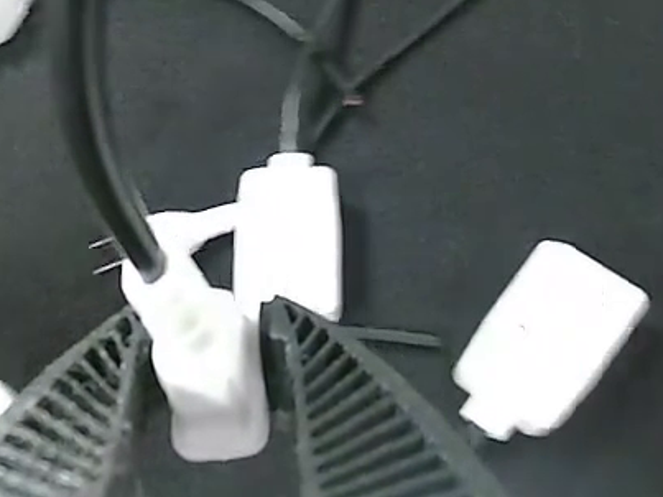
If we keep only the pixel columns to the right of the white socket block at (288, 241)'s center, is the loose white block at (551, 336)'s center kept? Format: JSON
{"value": "yes"}
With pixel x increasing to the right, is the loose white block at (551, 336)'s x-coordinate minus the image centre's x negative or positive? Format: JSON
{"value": "positive"}
